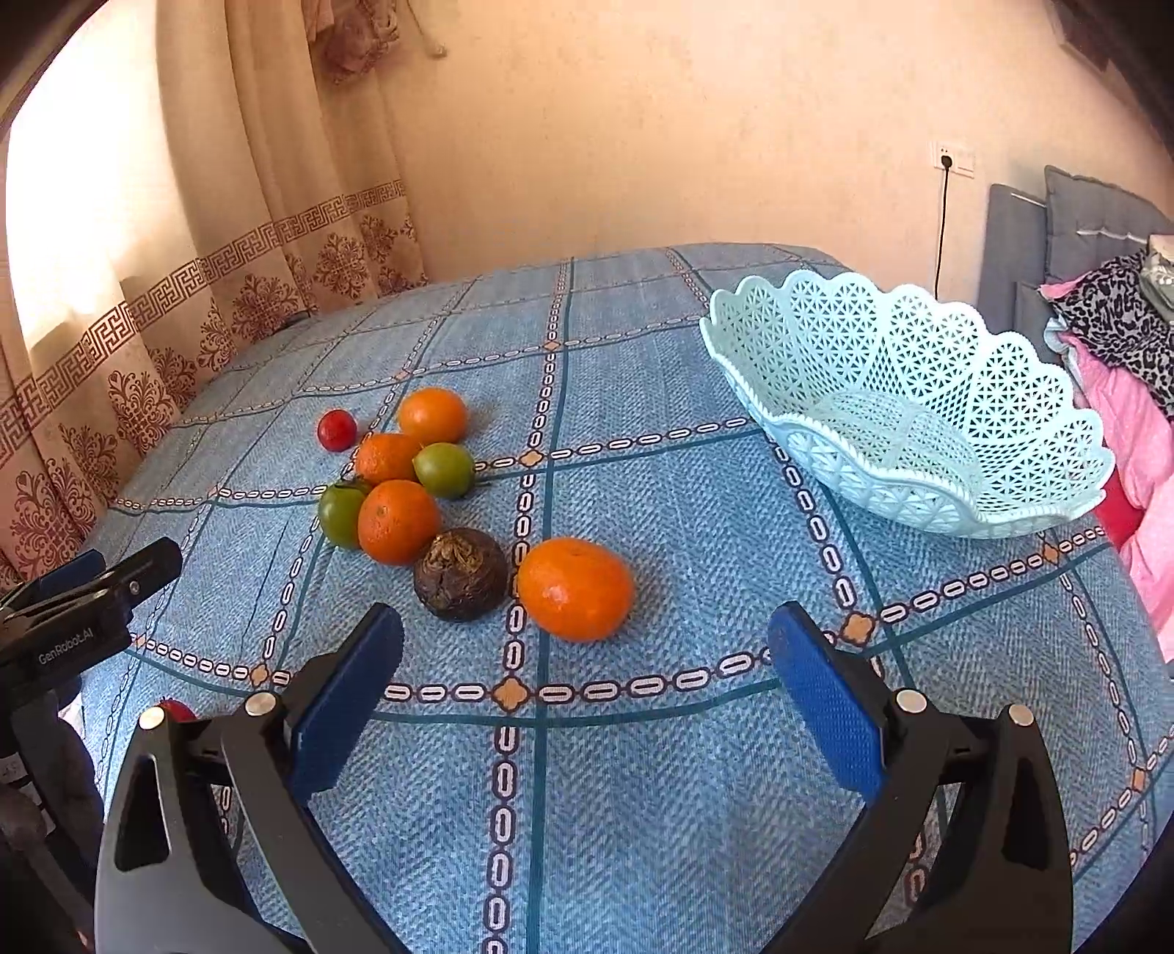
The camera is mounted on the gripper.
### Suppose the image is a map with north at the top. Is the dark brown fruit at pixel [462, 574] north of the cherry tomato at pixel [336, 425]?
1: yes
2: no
2

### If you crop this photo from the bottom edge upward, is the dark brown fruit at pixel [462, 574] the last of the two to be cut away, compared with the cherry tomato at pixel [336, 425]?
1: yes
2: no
2

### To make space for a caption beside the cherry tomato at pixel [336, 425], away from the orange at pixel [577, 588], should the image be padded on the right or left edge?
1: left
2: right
1

